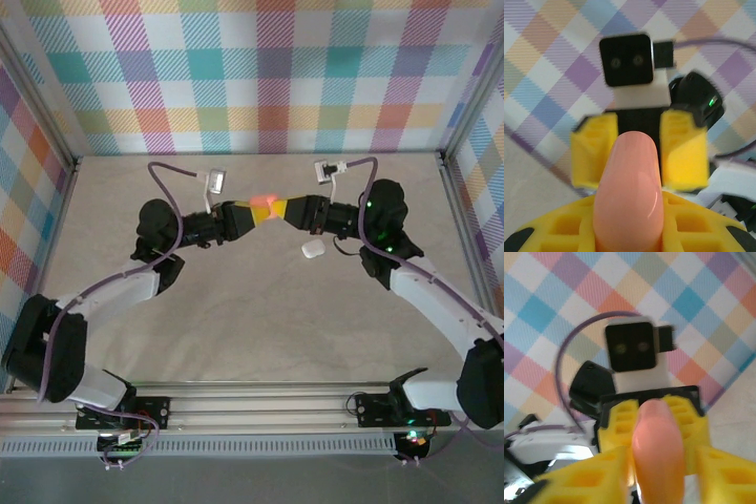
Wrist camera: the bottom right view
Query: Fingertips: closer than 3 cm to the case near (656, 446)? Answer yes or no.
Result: Yes.
